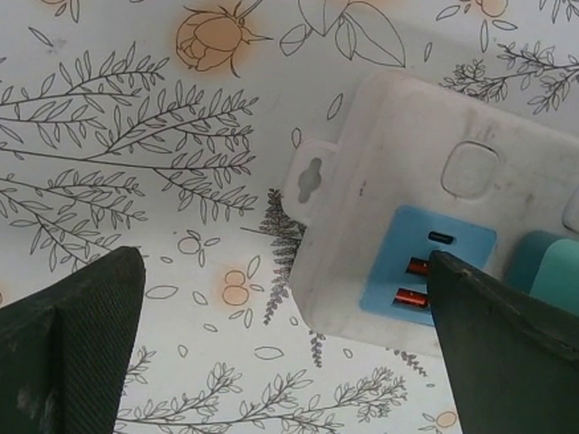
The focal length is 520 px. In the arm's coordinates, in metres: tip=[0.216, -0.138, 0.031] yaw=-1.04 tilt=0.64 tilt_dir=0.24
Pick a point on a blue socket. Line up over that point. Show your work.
Blue socket: at (402, 245)
Where the gripper would land: (268, 232)
Gap right in the picture ≈ 0.033 m
Gap up in the picture ≈ 0.004 m
Picture right, in the arm's axes = (cos(yaw), sin(yaw)) = (cos(-1.04), sin(-1.04)) = (0.506, -0.862)
Picture up, in the arm's axes = (-sin(yaw), cos(yaw)) = (0.862, 0.506)
Move = gap right × picture right + gap up × picture up = 0.033 × (0.506, -0.862) + 0.004 × (0.862, 0.506) = (0.020, -0.026) m
Target = tip + move = (0.216, -0.138) + (0.020, -0.026) = (0.236, -0.164) m
Distance to move = √(0.020² + (-0.026)²) = 0.033 m
Lined up before moving (within 0.02 m)? 0.033 ≥ 0.02, so no
